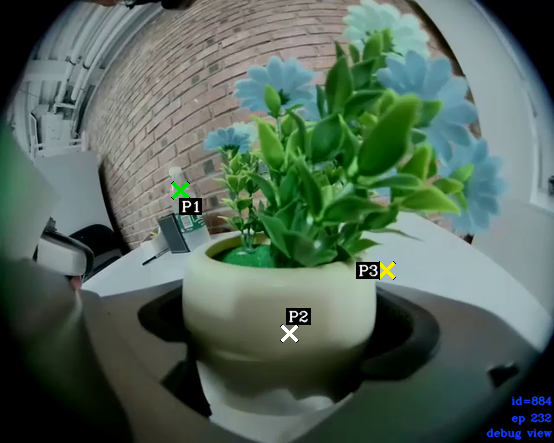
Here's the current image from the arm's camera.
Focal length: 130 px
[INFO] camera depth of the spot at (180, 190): 27 centimetres
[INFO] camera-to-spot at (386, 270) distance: 14 centimetres
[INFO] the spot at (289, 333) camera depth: 5 centimetres
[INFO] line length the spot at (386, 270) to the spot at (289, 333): 17 centimetres
